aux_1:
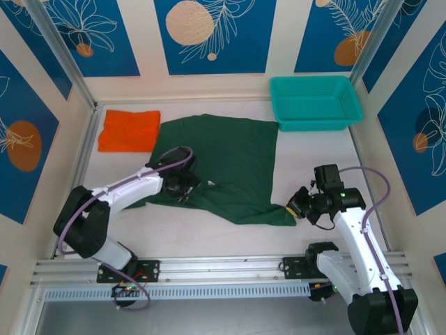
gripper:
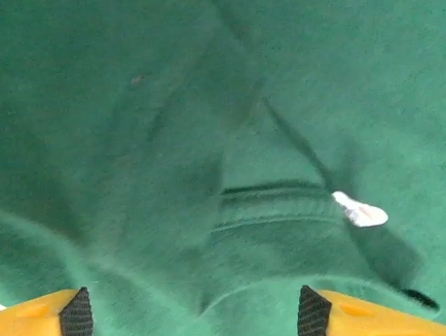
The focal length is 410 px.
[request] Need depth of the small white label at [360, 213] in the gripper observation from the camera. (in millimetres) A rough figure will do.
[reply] 164 mm
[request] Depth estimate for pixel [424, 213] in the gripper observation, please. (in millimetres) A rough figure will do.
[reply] 199 mm
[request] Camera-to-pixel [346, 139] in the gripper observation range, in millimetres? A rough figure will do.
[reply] 158 mm
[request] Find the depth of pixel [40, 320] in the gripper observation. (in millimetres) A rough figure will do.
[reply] 71 mm
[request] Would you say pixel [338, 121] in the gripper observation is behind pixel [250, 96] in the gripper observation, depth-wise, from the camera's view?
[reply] yes
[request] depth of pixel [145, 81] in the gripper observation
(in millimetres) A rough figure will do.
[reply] 110 mm
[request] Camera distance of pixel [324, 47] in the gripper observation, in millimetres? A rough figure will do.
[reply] 136 mm
